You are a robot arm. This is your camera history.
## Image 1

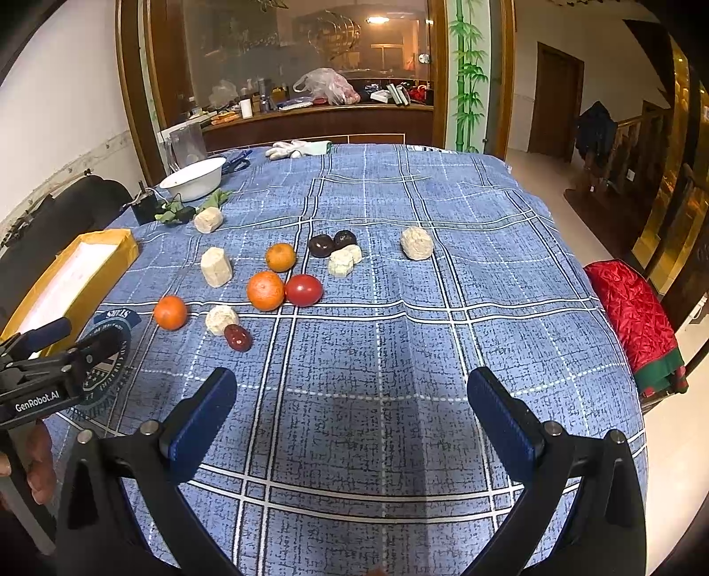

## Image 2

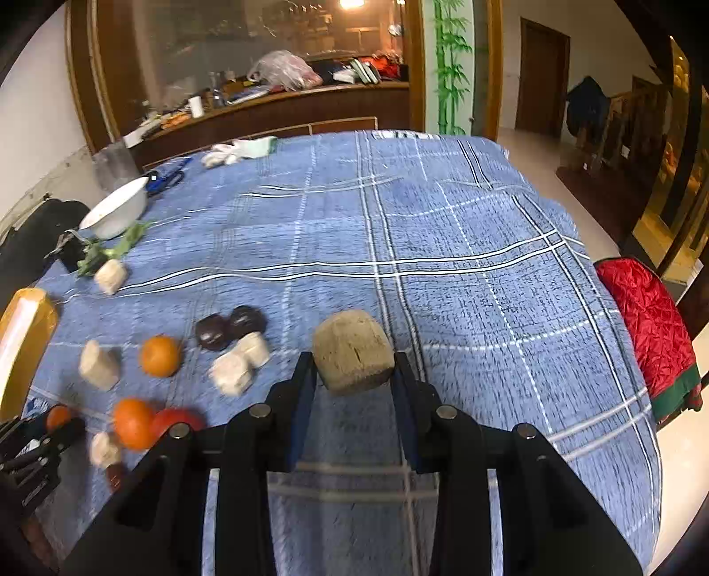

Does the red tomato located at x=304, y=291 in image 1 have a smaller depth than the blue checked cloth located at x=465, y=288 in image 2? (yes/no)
no
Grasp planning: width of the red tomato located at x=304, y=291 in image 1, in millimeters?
34 millimetres
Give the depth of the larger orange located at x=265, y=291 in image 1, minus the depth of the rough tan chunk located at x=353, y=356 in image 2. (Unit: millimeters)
123 millimetres
